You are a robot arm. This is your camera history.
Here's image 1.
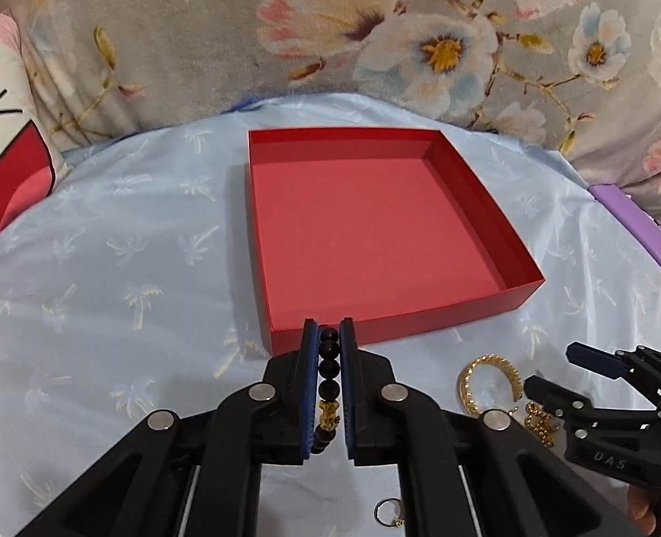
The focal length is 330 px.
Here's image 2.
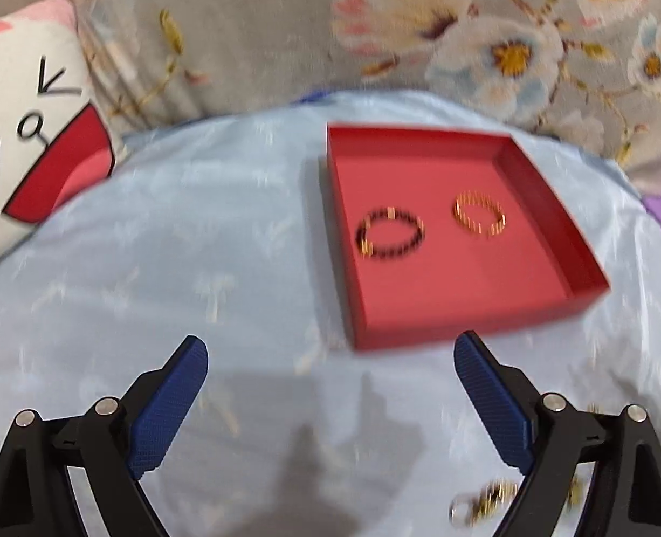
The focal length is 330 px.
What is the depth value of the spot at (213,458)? 17.3 centimeters
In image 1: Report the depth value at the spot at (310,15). 32.3 centimeters
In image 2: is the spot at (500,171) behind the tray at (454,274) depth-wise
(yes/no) yes
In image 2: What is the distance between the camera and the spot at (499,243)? 31.3 centimeters
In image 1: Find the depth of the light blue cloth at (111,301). 24.5 centimeters
